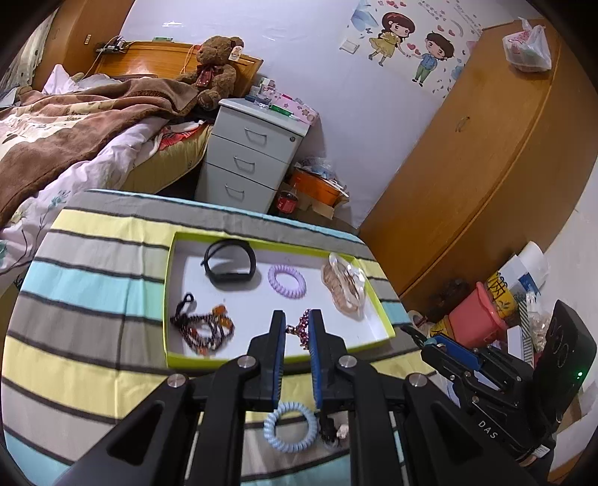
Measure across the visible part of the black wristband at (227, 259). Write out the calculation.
Actual size ≈ 5.2 cm
Edge pixels: (227, 238), (229, 282)
Size in the image = sqrt((229 - 227)^2 + (282 - 238)^2) = 44 px
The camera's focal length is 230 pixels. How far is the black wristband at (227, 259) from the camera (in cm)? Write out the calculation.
Distance from the camera = focal length * actual size / size in the image = 230 * 5.2 / 44 = 27.2 cm
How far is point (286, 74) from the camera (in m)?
1.033
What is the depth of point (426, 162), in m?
0.964
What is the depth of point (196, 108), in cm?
83.1
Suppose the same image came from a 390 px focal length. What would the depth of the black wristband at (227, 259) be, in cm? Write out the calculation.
Distance from the camera = focal length * actual size / size in the image = 390 * 5.2 / 44 = 46.1 cm
